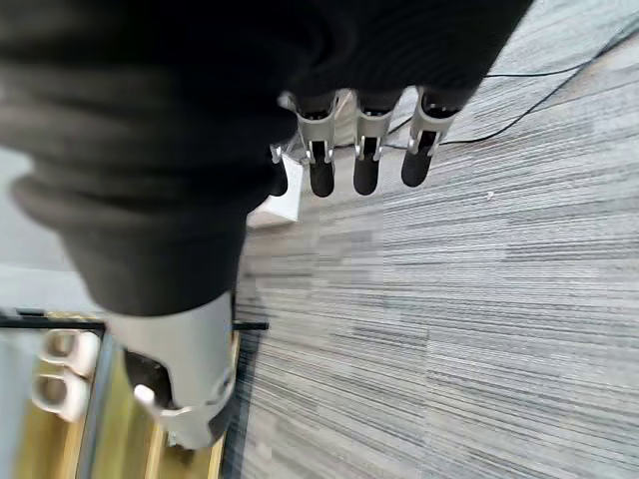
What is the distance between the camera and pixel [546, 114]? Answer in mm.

564 millimetres

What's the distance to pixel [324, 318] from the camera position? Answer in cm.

84.6 centimetres

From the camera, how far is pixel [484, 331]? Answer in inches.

22.7 inches

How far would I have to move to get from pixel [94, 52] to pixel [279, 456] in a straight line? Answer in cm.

102.0 centimetres

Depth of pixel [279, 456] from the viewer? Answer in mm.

869 millimetres

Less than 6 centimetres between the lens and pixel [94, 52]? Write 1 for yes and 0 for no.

1

